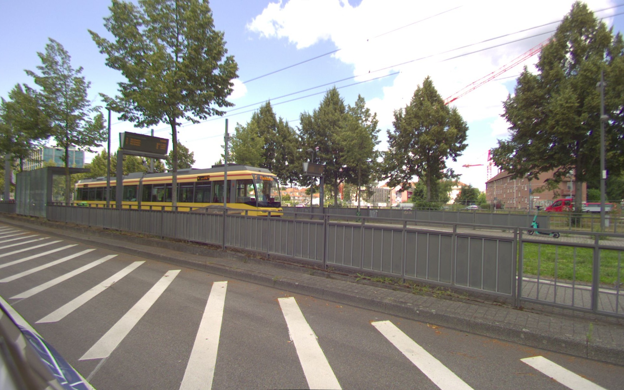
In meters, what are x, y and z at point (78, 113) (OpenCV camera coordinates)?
(-11.27, -3.84, 15.98)

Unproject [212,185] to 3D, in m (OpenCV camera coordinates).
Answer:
(-5.47, -0.46, 18.66)

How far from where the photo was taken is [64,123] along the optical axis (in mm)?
15360

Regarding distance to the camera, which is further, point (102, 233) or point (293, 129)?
point (293, 129)

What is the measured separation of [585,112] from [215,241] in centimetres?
2394

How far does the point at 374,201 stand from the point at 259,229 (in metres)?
37.7

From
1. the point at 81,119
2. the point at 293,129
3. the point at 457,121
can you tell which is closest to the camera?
the point at 81,119

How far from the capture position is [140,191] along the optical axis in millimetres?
24409

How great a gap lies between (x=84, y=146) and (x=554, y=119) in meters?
26.6

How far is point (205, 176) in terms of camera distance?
62.9ft

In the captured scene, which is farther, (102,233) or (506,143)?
(506,143)

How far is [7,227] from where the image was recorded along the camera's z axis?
17.8 m

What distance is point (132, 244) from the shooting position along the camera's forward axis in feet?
32.4

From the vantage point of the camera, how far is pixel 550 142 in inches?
871

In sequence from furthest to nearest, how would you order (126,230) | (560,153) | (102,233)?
1. (560,153)
2. (102,233)
3. (126,230)

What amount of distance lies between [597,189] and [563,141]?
72031mm

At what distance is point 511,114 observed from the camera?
23387 mm

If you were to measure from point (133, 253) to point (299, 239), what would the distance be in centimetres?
536

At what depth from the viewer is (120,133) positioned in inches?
459

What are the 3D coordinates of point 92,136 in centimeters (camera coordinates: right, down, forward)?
(-1058, -276, 1600)

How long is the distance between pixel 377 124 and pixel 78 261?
15313 millimetres

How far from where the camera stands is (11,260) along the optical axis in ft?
26.8

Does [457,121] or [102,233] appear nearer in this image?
[102,233]
